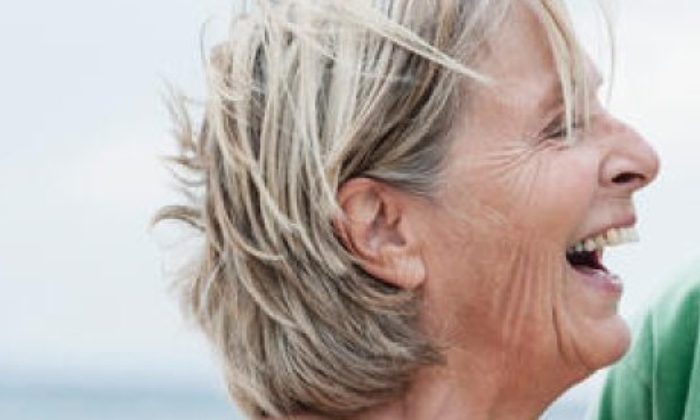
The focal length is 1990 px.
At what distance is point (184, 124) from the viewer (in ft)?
9.40

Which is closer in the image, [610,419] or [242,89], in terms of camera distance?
[242,89]

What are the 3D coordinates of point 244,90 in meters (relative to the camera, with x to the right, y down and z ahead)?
(-0.15, -0.17, 2.79)

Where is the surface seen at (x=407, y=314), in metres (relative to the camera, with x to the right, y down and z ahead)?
(0.08, 0.15, 2.86)

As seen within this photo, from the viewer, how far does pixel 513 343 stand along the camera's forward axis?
114 inches

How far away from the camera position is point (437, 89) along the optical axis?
279cm

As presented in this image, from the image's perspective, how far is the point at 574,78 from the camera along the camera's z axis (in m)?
2.90

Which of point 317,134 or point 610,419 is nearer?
point 317,134

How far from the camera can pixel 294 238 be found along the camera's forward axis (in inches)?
110

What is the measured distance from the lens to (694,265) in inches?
132

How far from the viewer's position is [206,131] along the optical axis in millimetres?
2847

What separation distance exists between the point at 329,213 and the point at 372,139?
0.12m

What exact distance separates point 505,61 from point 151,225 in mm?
565

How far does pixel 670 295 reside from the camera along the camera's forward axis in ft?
10.8

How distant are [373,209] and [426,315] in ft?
0.60

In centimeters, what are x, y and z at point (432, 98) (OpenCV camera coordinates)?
(12, -16, 279)

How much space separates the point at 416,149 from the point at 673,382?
2.23 feet

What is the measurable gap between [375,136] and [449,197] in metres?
0.15

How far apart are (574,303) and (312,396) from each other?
40 cm

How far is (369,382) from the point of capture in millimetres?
2821
